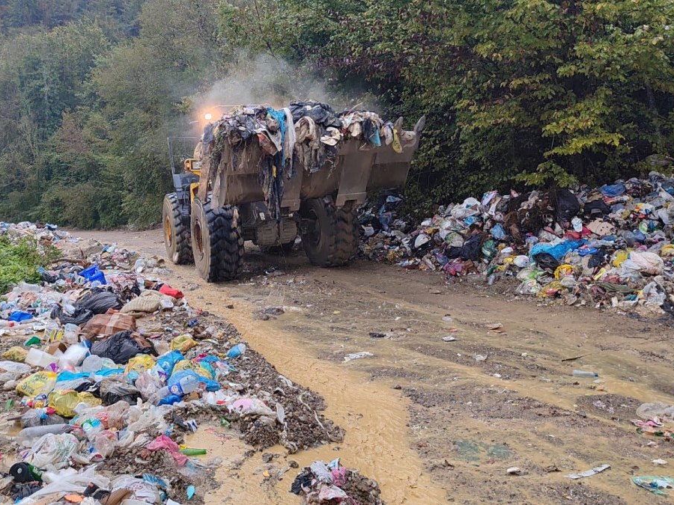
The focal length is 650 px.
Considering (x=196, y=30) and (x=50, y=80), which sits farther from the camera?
(x=50, y=80)

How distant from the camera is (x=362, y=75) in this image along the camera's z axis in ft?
43.8

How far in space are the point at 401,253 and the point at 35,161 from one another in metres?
25.2

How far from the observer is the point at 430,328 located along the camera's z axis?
7399mm

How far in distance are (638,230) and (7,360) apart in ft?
25.9

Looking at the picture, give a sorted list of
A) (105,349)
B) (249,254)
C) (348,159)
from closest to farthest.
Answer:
1. (105,349)
2. (348,159)
3. (249,254)

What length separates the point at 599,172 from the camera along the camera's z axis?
1067 cm

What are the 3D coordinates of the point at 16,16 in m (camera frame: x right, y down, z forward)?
(-26.48, -19.55, 52.00)

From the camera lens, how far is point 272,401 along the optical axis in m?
5.14

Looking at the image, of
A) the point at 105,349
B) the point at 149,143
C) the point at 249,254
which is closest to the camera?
the point at 105,349

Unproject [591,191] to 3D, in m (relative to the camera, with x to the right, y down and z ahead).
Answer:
(3.89, -0.94, 10.28)

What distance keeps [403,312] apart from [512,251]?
245 centimetres

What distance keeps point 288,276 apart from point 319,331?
2.78 metres

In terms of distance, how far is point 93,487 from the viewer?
3.68 metres

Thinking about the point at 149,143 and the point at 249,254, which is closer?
the point at 249,254

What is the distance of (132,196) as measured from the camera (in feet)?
76.6

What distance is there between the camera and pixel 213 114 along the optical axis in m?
9.98

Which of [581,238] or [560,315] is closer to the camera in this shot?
[560,315]

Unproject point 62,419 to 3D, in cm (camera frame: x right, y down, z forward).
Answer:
(-203, 124, 469)

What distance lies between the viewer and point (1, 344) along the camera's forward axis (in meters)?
6.88

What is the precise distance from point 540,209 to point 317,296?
144 inches

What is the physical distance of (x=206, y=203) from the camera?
9653 mm

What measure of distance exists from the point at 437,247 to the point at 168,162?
40.4 ft
